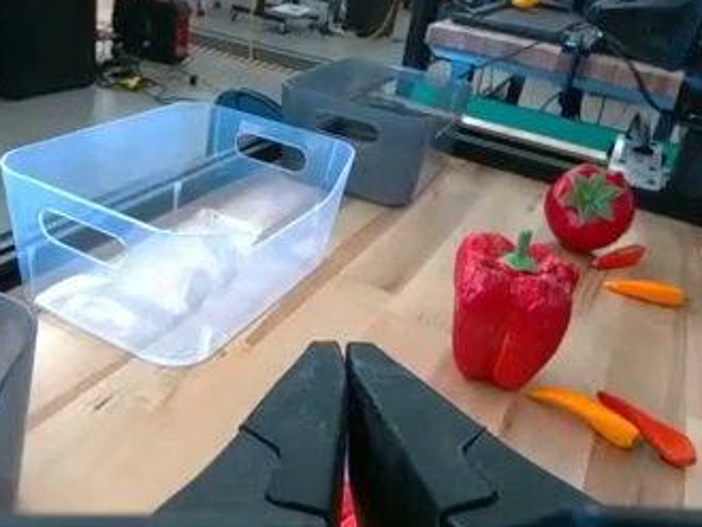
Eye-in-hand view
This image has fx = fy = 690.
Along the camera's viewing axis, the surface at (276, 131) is 0.473 m out.
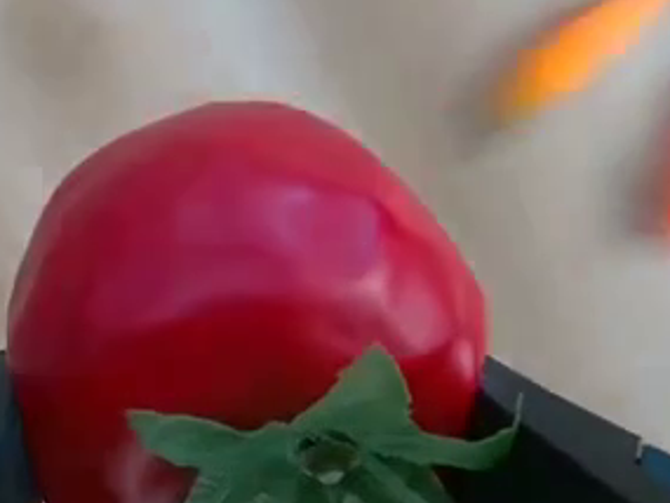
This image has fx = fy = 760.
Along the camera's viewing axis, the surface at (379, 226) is 0.090 m out.
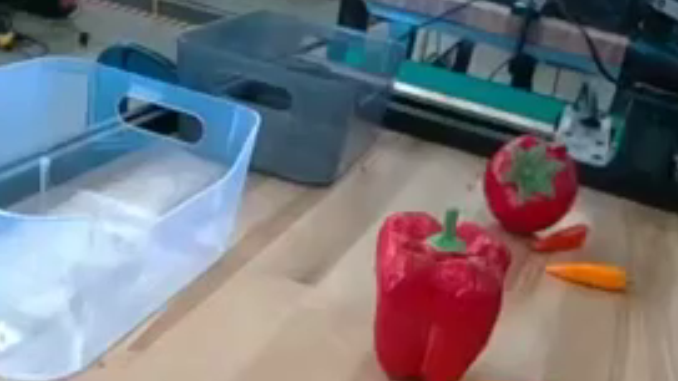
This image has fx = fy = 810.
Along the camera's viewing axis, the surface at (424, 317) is 0.357 m out.
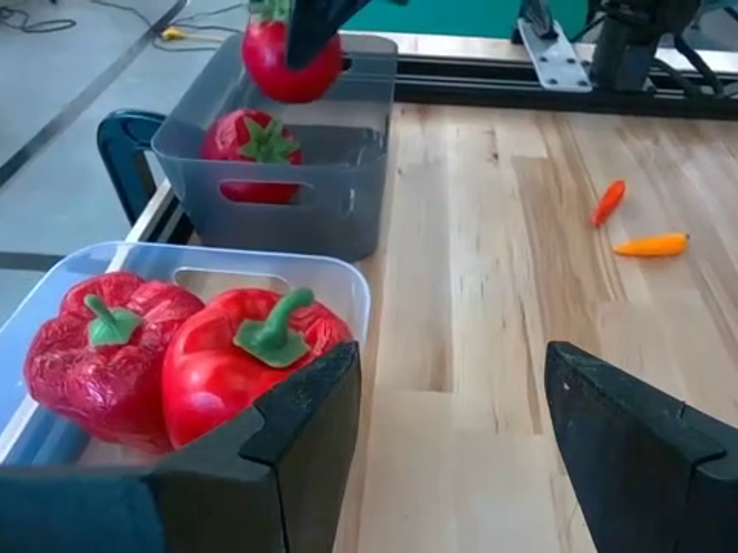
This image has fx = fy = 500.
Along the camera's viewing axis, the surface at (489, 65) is 0.523 m out.
